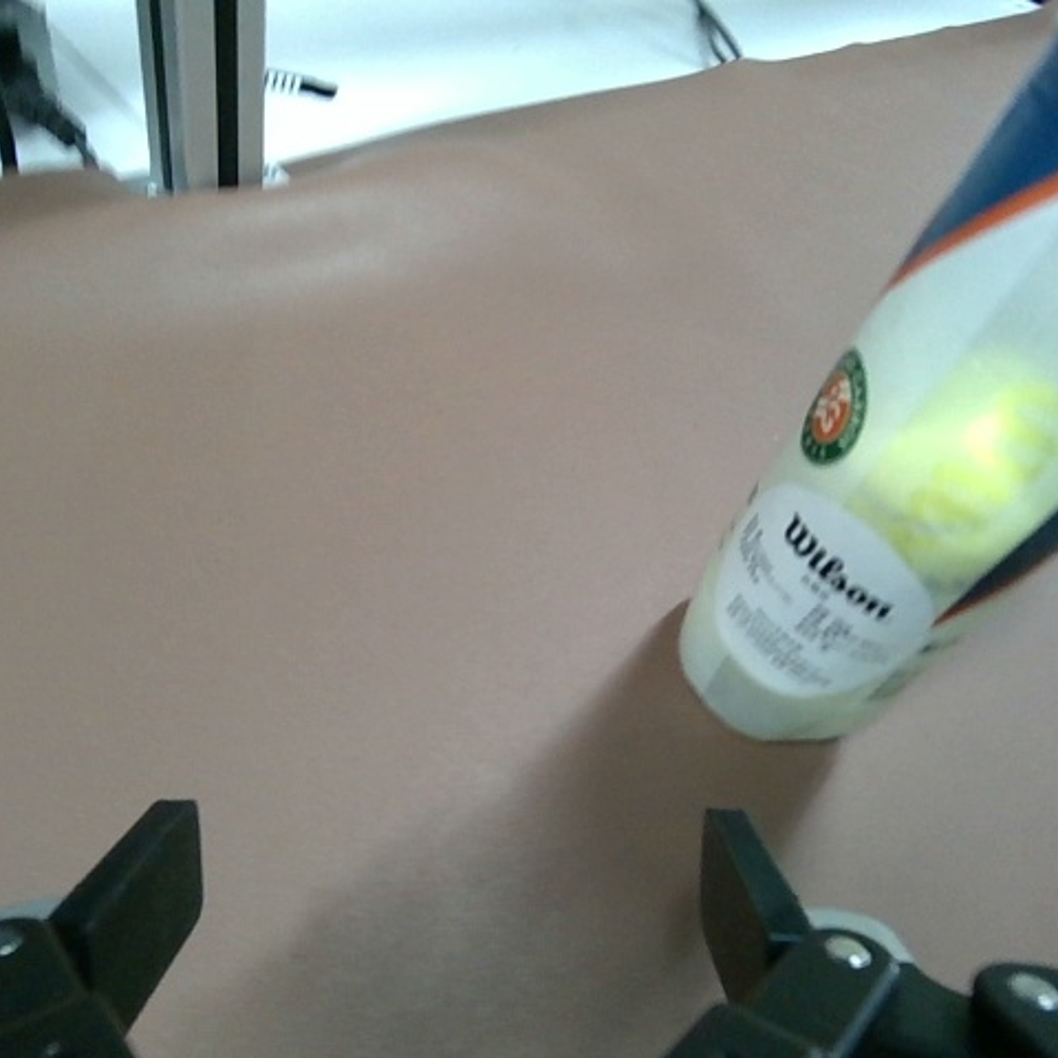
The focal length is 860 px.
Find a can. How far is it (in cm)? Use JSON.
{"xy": [940, 508], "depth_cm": 20.0}
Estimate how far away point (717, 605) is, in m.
0.27
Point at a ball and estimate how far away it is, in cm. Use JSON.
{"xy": [977, 450], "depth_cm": 18.8}
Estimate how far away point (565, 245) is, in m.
0.46
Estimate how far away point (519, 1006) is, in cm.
22.1
